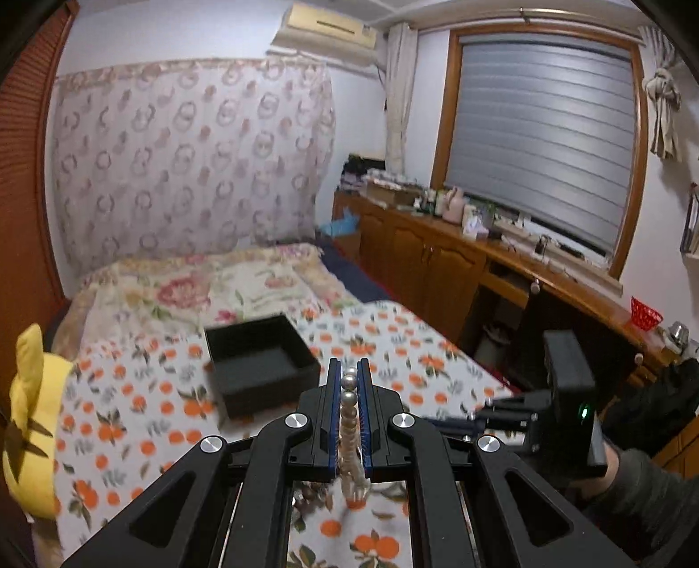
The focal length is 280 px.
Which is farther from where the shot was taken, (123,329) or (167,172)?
(167,172)

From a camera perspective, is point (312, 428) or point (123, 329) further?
point (123, 329)

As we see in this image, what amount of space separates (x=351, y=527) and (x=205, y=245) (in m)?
2.174

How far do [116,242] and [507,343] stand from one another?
281.4 centimetres

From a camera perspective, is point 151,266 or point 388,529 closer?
point 388,529

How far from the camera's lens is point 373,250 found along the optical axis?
2.071 m

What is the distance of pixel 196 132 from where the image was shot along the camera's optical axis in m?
1.533

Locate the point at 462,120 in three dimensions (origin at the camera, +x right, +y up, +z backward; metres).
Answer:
(0.862, 1.265, -1.710)

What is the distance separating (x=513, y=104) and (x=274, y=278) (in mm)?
1917

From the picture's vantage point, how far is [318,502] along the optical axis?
215 mm

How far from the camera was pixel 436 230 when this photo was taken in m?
1.575

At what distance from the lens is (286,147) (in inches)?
76.99

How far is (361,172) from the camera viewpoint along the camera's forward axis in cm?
215.6

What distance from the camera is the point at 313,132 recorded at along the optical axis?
2.005 m

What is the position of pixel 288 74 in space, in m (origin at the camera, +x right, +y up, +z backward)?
(-0.475, 1.659, -1.659)

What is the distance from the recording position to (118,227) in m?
1.454

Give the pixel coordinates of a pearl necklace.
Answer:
[348, 399]

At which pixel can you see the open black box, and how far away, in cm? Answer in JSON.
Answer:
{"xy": [261, 363], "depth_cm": 38.8}

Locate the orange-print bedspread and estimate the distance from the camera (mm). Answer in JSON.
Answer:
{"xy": [140, 397], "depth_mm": 274}

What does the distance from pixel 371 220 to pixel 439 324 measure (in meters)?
0.917
